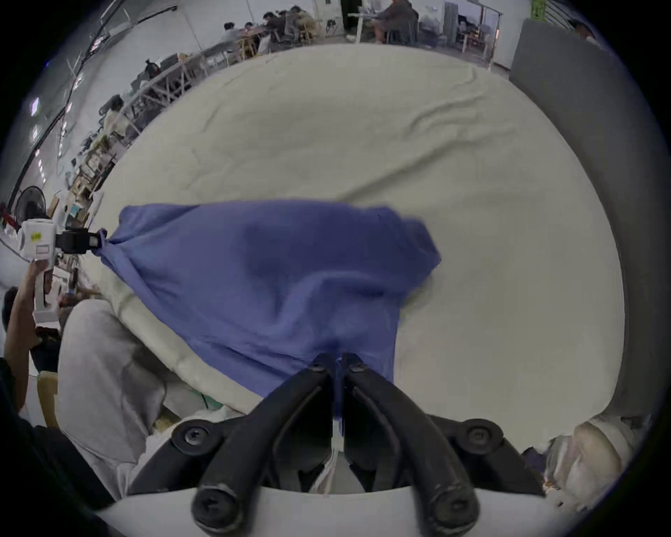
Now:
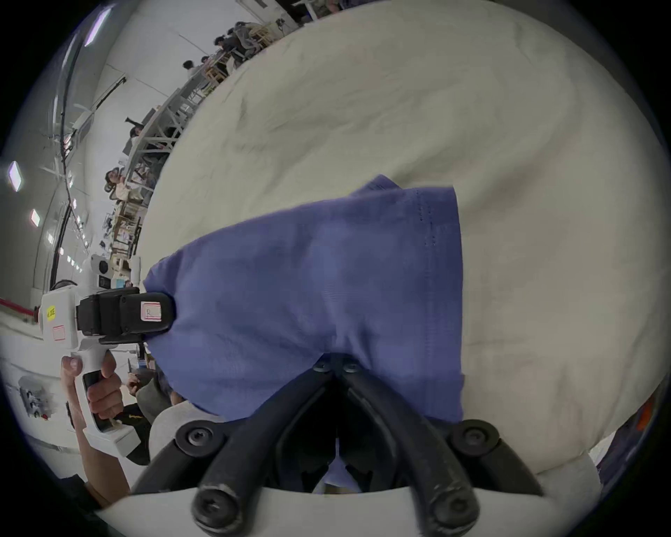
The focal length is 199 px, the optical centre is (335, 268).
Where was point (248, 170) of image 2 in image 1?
[184, 165]
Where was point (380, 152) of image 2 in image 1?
[229, 180]
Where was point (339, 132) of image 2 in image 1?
[226, 161]
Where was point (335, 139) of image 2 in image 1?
[221, 165]
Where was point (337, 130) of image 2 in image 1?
[226, 159]
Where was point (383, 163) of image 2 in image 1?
[225, 187]
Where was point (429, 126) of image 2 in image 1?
[260, 169]
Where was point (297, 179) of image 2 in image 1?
[195, 183]
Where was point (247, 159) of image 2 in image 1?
[187, 157]
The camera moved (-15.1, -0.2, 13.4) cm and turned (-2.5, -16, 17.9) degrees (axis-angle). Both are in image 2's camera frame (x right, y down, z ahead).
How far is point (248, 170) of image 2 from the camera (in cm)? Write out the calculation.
Match in image 1: (184, 165)
Lens distortion: too large to triangulate
Depth ≈ 22.4 cm
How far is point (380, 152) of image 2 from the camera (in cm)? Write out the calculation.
Match in image 1: (229, 180)
Lens distortion: too large to triangulate
Depth ≈ 14.1 cm
